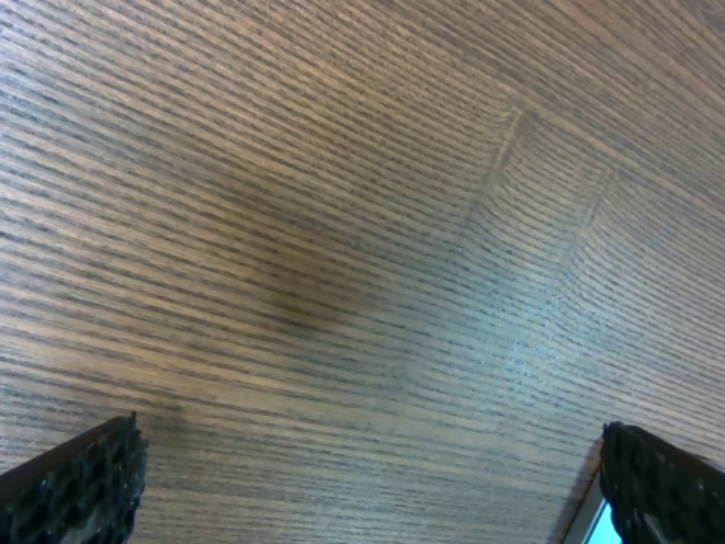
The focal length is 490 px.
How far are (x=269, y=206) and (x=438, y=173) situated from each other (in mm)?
43

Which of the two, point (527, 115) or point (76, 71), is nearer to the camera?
point (76, 71)

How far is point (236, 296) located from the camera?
112 millimetres

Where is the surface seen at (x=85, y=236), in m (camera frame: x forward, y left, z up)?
(0.099, 0.055, 0.007)

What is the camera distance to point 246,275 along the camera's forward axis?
0.111m

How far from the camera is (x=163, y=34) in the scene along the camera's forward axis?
0.314 ft

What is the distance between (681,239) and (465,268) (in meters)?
0.084

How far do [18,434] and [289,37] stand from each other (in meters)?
0.100

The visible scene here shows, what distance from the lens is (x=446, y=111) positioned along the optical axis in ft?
0.392

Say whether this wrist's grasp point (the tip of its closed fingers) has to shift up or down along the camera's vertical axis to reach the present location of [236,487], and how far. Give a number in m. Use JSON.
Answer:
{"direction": "down", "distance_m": 0.019}

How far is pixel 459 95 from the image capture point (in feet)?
0.393

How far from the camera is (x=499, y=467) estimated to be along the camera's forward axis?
151mm

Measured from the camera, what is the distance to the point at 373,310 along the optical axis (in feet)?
0.407

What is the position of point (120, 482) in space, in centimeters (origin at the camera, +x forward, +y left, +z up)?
(9.0, 4.4, -3.8)

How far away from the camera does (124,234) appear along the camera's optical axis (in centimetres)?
10.1

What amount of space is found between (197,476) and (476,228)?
0.305 feet

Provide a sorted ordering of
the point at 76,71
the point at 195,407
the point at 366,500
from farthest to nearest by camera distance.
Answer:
1. the point at 366,500
2. the point at 195,407
3. the point at 76,71

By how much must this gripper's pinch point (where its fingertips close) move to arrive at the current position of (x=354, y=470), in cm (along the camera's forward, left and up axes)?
(3.8, 0.5, -2.0)

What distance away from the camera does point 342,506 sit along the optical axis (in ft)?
0.440

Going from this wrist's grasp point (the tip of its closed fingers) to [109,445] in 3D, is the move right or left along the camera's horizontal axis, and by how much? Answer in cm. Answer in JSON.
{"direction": "left", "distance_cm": 4.7}

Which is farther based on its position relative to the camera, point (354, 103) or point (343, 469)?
point (343, 469)

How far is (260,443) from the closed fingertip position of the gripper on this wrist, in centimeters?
3.9

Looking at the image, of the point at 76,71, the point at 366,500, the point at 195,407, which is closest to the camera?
the point at 76,71

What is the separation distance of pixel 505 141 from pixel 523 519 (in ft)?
0.402

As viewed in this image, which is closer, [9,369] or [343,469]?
[9,369]

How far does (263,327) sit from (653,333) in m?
0.132

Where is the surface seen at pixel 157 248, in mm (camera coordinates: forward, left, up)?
(104, 43, 5)
